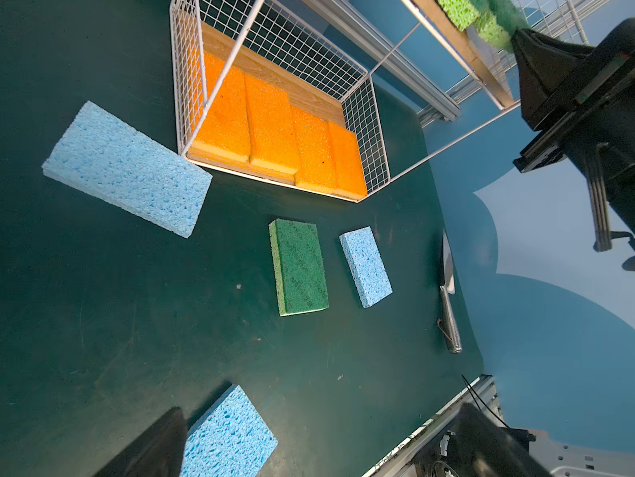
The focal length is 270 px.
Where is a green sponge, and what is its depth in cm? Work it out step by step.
Position in the image: (298, 264)
Opposite edges: (292, 221), (304, 312)
Apparent size = sqrt((304 - 292)^2 + (312 - 221)^2) = 92 px
True size ≈ 11.1 cm
Distance = focal length * true size / apparent size = 270 * 11.1 / 92 = 32.6 cm
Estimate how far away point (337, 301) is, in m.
0.406
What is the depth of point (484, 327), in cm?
70.8
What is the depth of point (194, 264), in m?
0.283
